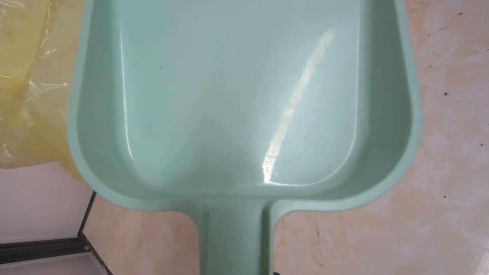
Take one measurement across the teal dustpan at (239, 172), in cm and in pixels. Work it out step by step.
Real size ≈ 11.8 cm
Edge pixels: (81, 172), (404, 172)
Apparent size = 404 - 81 = 323 px
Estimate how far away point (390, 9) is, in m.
0.10
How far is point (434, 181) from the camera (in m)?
0.24
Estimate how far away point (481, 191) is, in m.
0.22
